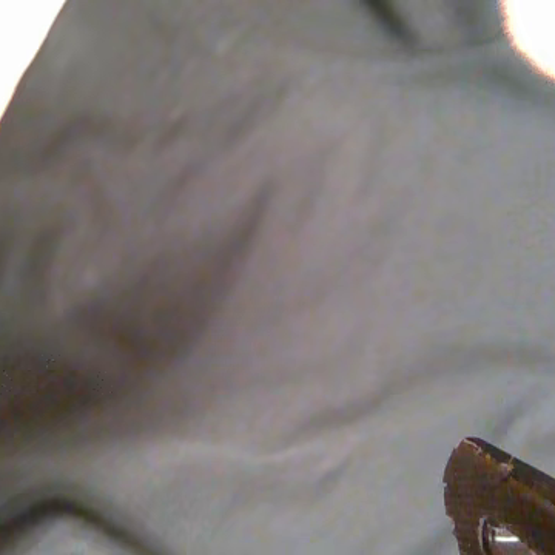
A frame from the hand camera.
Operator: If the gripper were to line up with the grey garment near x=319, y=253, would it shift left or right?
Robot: right
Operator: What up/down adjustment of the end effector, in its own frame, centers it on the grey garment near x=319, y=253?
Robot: down 2.8cm
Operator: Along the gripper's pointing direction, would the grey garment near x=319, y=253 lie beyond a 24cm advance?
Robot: nope
